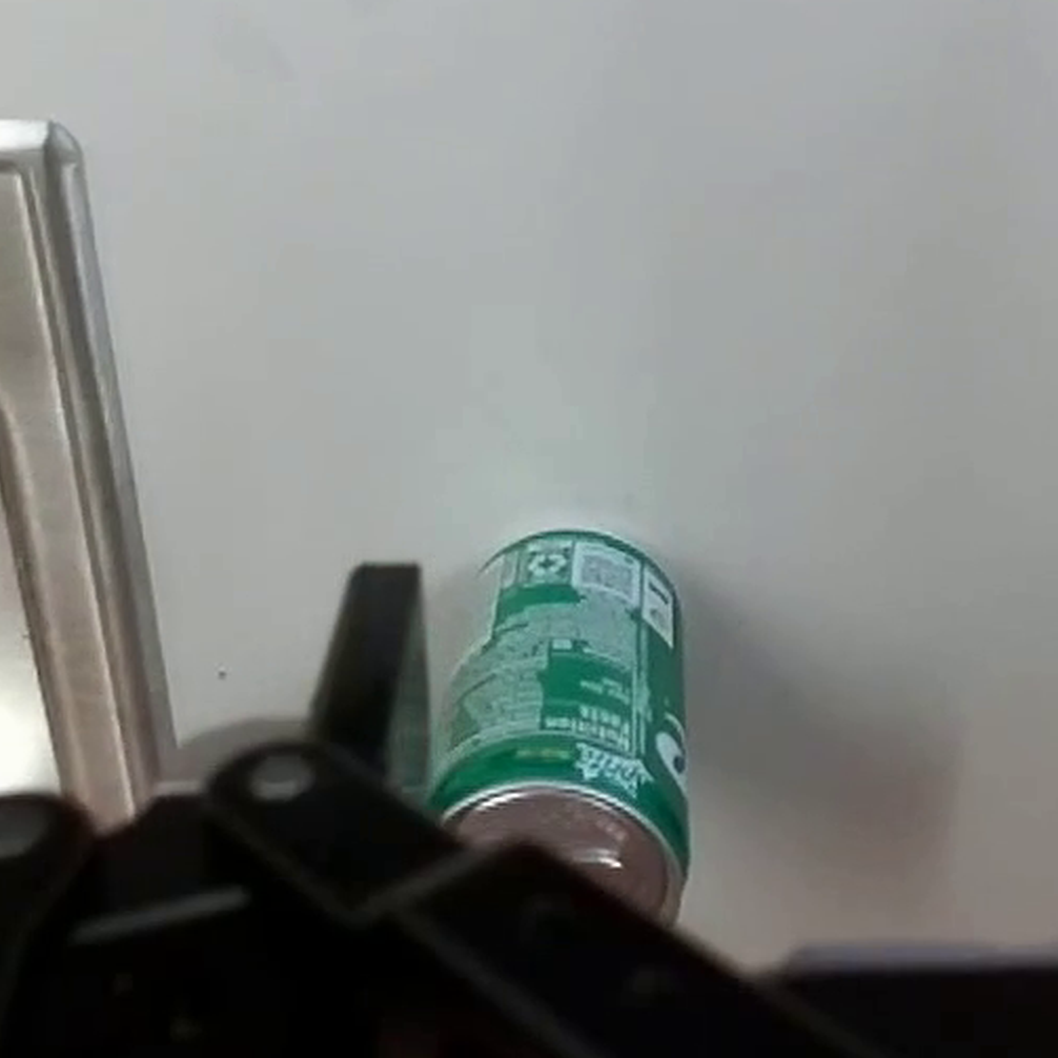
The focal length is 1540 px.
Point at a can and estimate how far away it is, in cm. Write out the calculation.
Pixel: (566, 676)
Endpoints: (455, 671), (686, 742)
Span in pixels = sqrt((686 - 455)**2 + (742 - 671)**2) = 242 px
Actual span ~ 5.4 cm
Depth = focal length * actual span / span in pixels = 1540 * 5.4 / 242 = 34.4 cm
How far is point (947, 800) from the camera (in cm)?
42.4
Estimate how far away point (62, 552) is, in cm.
40.0
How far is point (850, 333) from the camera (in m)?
0.364
